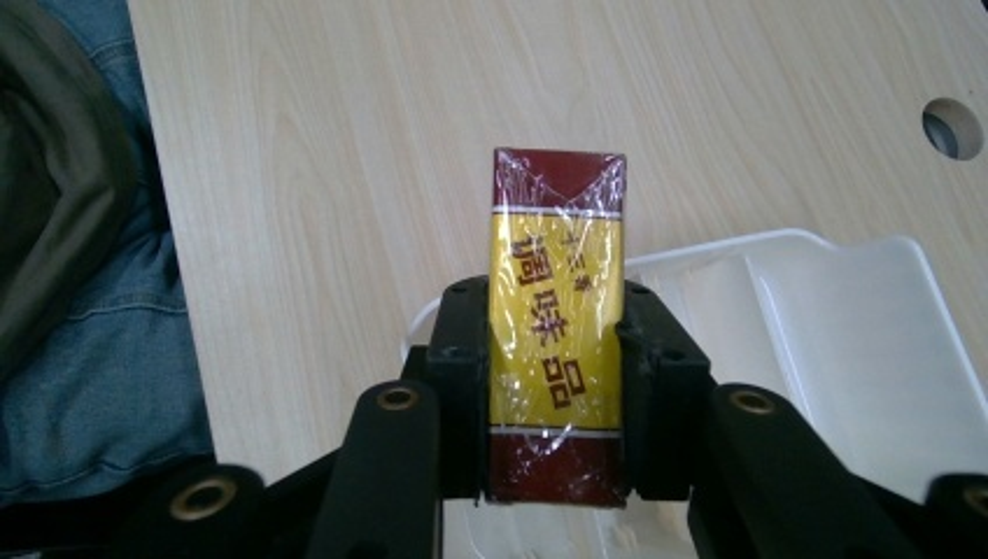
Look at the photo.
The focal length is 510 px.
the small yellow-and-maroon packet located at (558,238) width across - 2.1 cm
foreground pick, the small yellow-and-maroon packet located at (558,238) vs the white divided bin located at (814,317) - the small yellow-and-maroon packet
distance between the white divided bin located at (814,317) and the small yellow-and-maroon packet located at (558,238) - 26.0 cm
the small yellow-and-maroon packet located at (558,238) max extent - 6.1 cm
